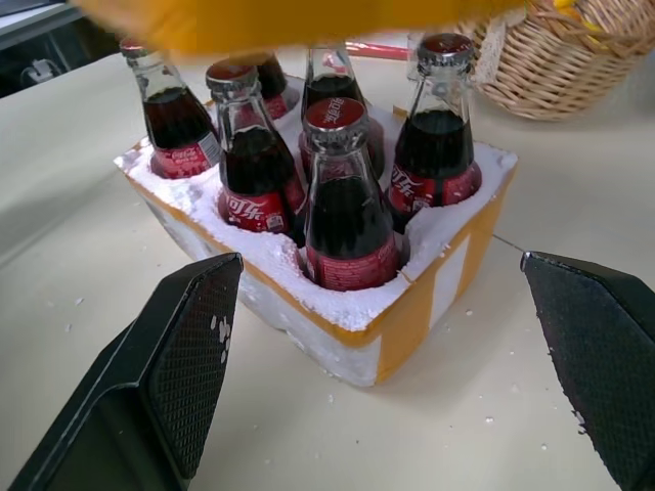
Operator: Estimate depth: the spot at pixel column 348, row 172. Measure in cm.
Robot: 18.5 cm
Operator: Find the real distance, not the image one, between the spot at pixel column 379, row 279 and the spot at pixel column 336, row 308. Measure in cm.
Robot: 3.0 cm
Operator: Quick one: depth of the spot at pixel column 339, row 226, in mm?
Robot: 198 mm
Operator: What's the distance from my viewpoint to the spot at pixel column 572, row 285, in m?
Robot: 0.082 m
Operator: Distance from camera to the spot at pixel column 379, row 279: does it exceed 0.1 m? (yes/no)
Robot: yes
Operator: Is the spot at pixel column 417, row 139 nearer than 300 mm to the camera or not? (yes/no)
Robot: yes
